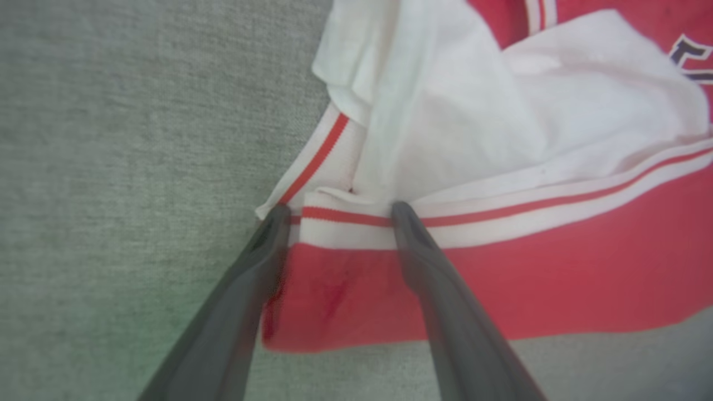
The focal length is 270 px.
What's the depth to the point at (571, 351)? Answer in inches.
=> 5.8
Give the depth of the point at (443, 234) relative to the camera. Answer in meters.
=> 0.109
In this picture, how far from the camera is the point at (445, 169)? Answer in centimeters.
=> 9.7
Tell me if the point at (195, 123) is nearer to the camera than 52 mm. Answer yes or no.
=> no
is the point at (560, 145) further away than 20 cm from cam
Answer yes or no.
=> no
